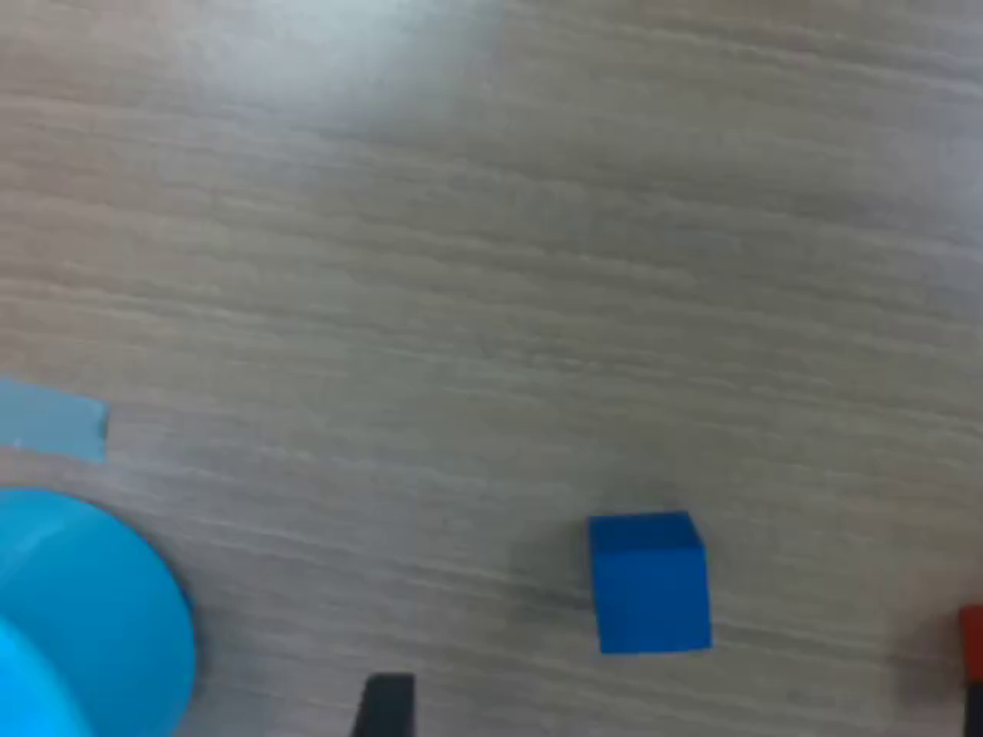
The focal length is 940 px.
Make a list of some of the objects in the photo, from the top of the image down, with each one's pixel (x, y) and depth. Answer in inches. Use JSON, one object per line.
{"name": "blue tape strip", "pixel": [40, 419], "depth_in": 9.4}
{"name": "blue cube", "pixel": [650, 575], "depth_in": 8.4}
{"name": "blue cup", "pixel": [97, 639], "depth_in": 7.6}

